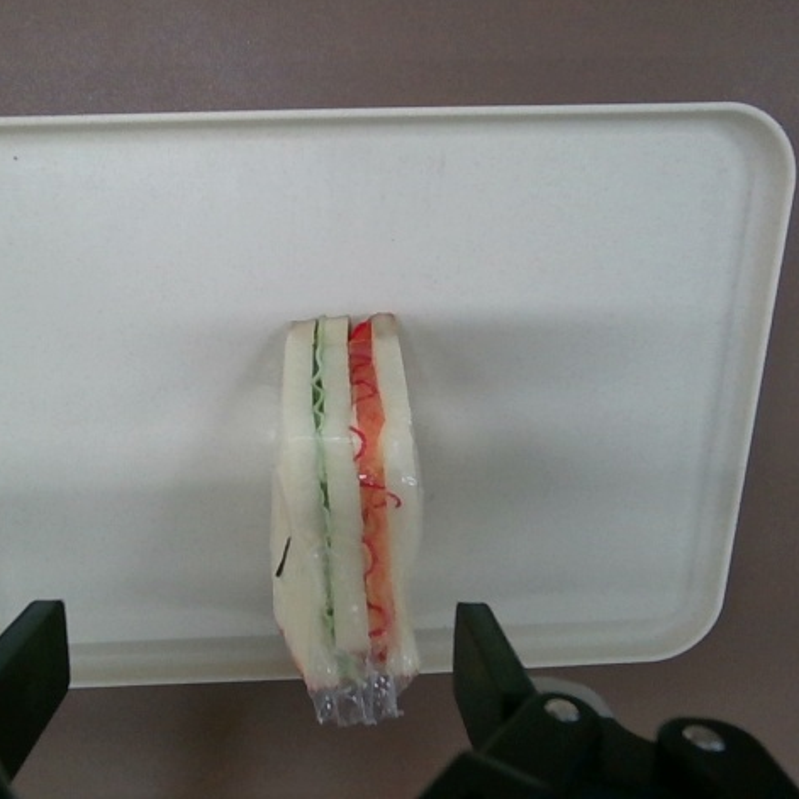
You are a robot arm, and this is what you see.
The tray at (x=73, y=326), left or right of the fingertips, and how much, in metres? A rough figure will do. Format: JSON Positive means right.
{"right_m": -0.09}
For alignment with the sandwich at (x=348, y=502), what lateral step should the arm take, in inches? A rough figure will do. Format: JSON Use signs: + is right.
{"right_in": 1}
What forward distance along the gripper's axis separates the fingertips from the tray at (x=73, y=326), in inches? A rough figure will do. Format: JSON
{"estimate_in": 5}
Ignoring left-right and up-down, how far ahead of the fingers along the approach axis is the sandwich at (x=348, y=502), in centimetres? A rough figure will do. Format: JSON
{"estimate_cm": 7}
